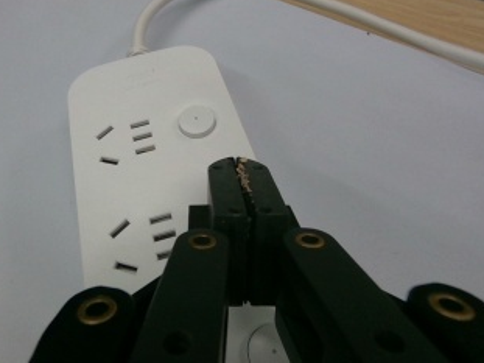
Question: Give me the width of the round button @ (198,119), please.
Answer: About 0.5 inches across.

